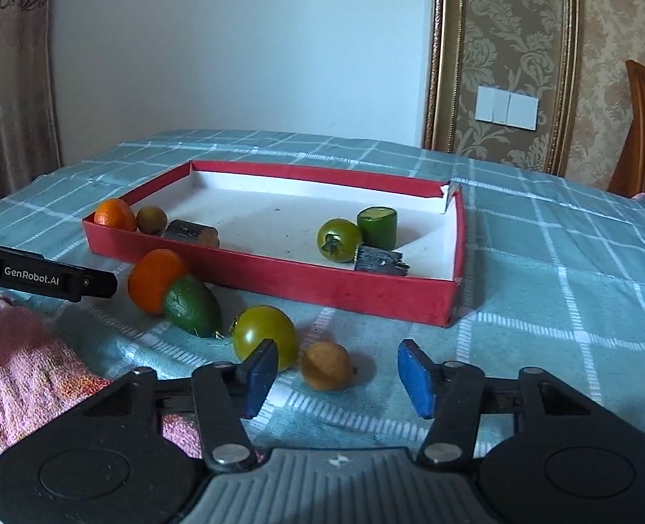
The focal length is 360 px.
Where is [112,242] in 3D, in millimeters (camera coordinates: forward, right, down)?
(266, -176, -16)

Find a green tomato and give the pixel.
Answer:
(262, 333)

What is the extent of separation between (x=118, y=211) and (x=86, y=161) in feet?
1.565

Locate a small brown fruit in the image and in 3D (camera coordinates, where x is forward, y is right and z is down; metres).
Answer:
(326, 365), at (0.166, 0.001, 0.049)

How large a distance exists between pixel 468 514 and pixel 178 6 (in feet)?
3.767

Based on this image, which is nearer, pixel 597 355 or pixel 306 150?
pixel 597 355

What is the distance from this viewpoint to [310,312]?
9.11 inches

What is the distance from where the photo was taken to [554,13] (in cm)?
61.1

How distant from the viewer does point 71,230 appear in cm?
33.0

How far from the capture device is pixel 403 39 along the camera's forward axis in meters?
0.787

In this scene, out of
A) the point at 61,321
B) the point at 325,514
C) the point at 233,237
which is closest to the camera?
the point at 325,514

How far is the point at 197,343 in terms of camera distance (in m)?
0.203

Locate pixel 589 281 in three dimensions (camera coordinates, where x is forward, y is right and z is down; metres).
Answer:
(0.261, 0.240, 0.018)

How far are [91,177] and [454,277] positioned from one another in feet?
1.822

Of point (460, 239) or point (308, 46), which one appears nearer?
point (460, 239)

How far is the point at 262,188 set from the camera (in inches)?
15.87

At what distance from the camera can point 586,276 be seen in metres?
0.268

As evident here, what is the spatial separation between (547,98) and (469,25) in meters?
0.276

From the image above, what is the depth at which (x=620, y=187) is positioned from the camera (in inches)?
30.64
